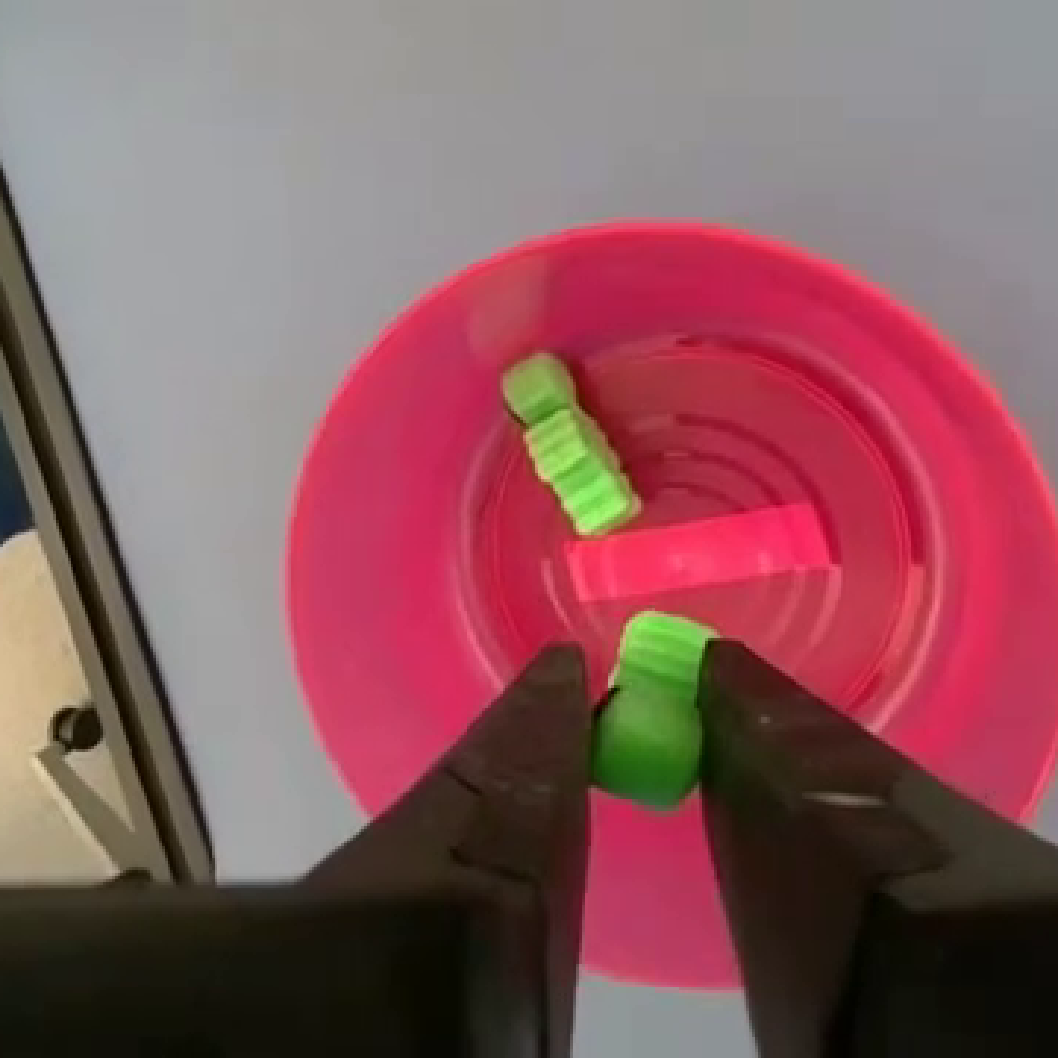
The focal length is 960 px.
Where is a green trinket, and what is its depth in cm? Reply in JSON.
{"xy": [648, 733], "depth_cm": 9.8}
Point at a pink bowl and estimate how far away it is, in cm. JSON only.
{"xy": [974, 589], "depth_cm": 15.6}
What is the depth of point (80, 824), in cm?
123.6
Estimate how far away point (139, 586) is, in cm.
22.4
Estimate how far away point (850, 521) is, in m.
0.167
